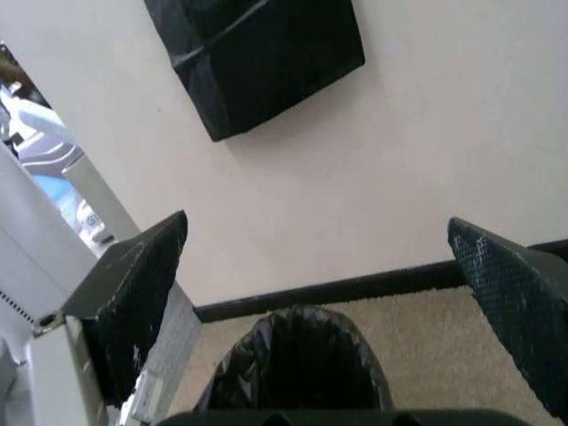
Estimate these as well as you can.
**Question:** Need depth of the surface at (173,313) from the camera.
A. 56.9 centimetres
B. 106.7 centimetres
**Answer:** B. 106.7 centimetres

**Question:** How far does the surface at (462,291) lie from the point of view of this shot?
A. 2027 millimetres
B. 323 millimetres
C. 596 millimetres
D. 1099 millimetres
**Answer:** C. 596 millimetres

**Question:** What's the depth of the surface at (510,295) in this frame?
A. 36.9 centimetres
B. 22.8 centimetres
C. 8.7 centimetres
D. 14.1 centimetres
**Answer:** C. 8.7 centimetres

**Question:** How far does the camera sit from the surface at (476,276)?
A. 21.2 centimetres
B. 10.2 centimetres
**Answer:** B. 10.2 centimetres

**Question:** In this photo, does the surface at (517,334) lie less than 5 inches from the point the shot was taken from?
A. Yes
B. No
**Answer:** A. Yes

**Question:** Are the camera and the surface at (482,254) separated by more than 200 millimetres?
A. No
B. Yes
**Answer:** A. No

